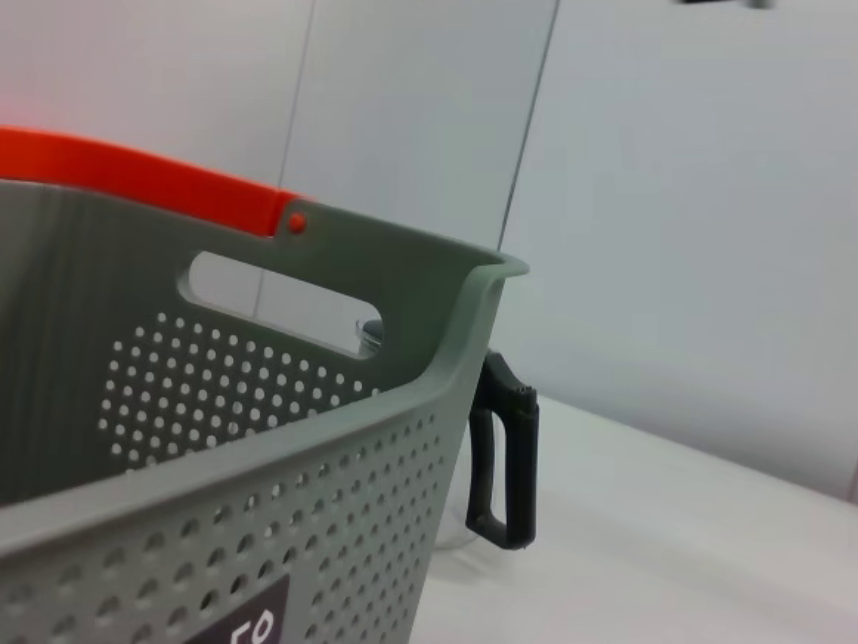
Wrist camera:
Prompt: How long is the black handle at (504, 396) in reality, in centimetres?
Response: 10.5 centimetres

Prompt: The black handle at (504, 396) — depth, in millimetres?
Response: 501 millimetres

